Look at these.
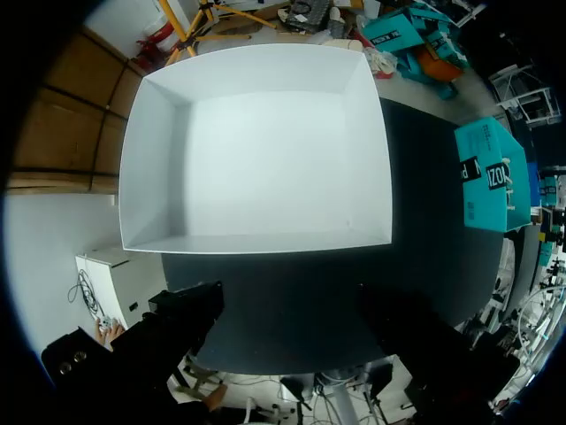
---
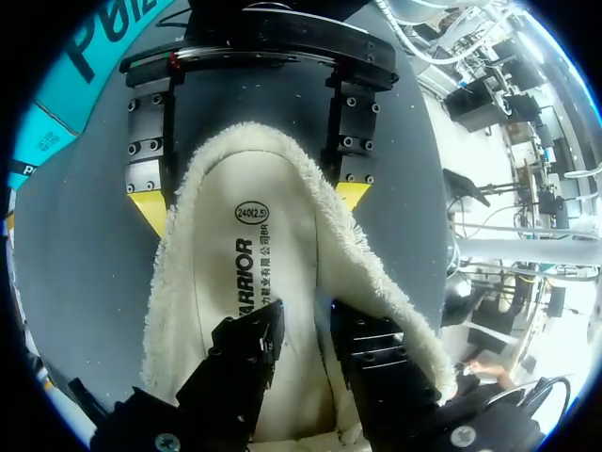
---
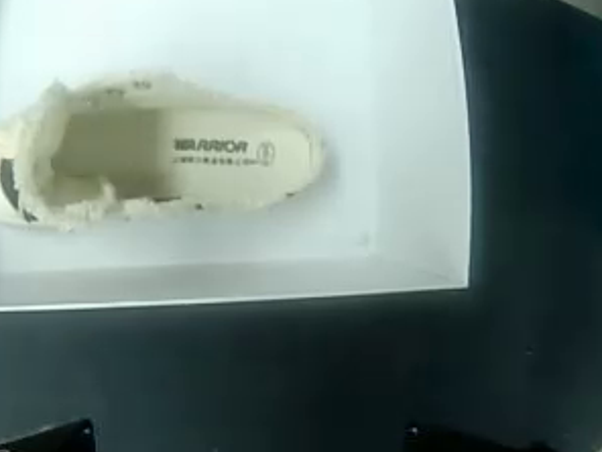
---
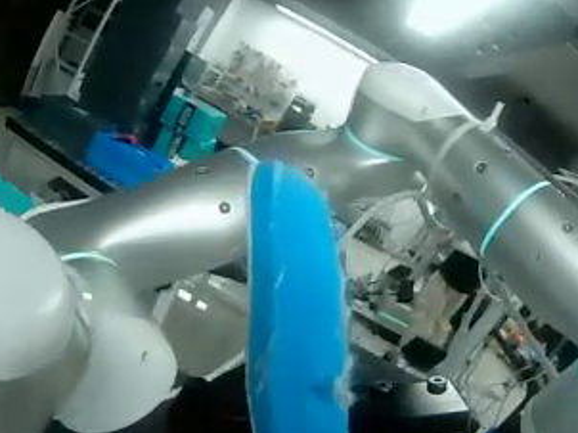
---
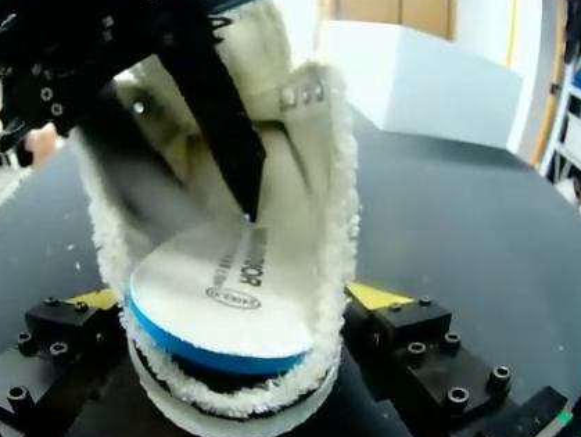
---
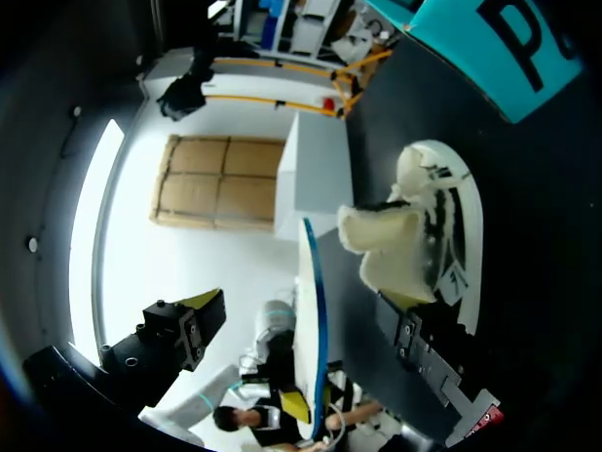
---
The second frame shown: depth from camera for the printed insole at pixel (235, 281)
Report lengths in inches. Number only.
3.8

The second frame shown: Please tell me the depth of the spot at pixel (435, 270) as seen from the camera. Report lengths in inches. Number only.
7.3

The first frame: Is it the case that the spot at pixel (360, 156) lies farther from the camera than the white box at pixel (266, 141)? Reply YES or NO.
NO

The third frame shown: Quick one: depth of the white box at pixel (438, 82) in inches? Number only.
10.2

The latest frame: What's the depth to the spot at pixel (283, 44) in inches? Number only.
61.1

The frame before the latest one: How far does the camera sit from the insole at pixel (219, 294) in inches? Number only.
3.2

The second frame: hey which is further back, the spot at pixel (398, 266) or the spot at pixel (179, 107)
spot at pixel (398, 266)

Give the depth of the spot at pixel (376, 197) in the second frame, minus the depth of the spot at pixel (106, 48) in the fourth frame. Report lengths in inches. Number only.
-54.5

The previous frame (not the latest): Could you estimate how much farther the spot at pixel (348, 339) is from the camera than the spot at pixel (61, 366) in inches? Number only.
1.9

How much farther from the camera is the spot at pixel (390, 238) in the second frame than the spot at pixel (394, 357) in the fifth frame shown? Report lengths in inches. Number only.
3.6

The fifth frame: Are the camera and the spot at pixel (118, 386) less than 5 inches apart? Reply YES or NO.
YES

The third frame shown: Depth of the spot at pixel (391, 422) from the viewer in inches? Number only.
13.9

